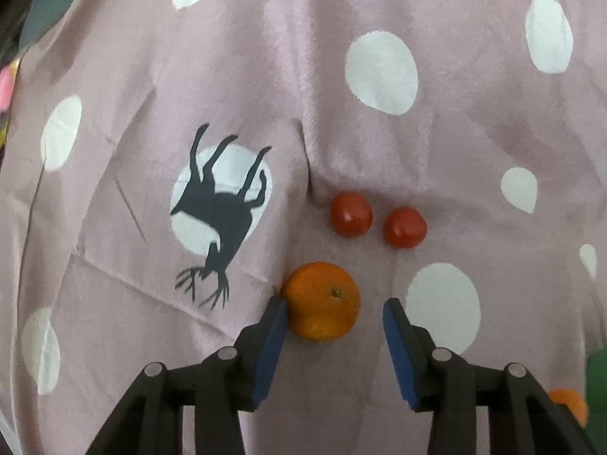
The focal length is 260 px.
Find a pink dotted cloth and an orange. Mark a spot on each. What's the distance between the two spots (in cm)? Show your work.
Pink dotted cloth: at (381, 140), depth ≈ 16.3 cm
Orange: at (321, 301), depth ≈ 11.6 cm
Offset across the image ≈ 10.1 cm
Depth offset = 16.3 − 11.6 = 4.7 cm
Total distance = √(offset across the image² + depth offset²) = √(10.1² + 4.7²) = 11.1 cm
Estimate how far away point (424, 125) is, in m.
0.182
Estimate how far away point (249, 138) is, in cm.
14.7
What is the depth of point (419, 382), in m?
0.069
